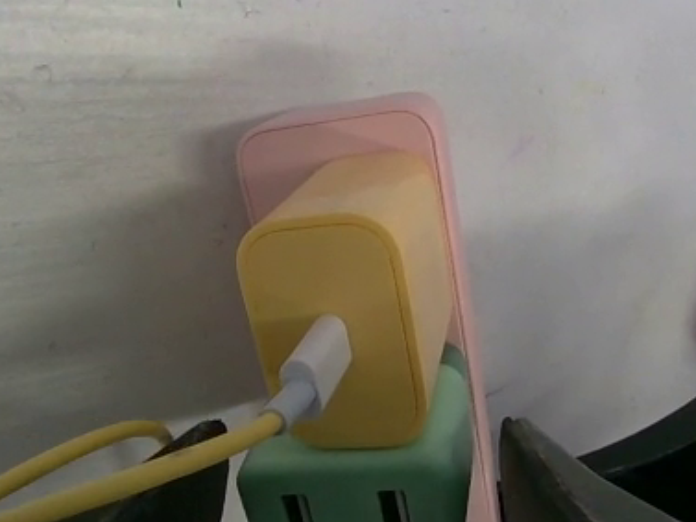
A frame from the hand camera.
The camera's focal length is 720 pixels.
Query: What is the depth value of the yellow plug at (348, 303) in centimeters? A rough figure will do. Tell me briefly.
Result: It's roughly 11 cm from the lens.
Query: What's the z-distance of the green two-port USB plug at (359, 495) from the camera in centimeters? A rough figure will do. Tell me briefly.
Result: 12 cm, roughly.
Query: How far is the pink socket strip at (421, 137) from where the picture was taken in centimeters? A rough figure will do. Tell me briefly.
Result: Estimated at 15 cm.
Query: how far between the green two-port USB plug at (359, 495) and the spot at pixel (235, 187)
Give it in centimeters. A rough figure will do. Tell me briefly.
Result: Somewhere around 8 cm.
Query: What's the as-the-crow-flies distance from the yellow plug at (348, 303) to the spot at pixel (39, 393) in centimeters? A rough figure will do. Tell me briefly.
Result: About 8 cm.
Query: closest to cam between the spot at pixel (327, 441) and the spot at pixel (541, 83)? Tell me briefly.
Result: Should be the spot at pixel (327, 441).
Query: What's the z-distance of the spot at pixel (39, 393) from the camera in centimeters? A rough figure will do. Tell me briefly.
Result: 16 cm.
